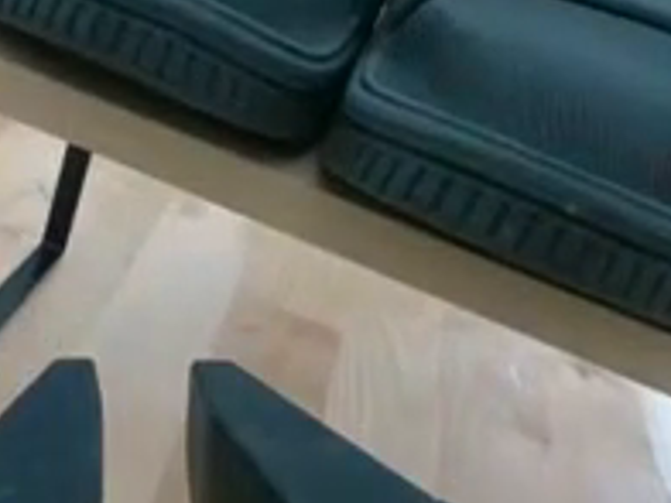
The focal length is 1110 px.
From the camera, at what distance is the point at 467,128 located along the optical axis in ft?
0.722

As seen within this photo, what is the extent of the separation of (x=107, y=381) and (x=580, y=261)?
229 mm

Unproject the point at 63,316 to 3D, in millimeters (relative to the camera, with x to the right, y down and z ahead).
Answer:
(-108, 26, 433)

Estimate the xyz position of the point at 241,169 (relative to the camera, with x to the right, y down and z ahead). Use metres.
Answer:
(-0.020, -0.017, 0.229)

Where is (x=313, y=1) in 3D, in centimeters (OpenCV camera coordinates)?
(-0.5, -5.1, 23.2)

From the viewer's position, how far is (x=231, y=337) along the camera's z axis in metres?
0.471

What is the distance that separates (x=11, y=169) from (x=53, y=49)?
1.002 ft

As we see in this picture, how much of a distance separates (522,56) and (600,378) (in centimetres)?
37.5

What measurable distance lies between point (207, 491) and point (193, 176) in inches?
5.53

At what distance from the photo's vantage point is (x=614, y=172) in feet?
0.738

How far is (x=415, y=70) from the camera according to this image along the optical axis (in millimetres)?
228

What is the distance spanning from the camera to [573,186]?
8.65 inches

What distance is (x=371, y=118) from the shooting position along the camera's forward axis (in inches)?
8.59

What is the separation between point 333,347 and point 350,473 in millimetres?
419

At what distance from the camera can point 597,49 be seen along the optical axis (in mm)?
231

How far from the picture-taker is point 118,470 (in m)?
0.368

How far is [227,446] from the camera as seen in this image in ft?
0.296

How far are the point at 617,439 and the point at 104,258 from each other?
23.7cm
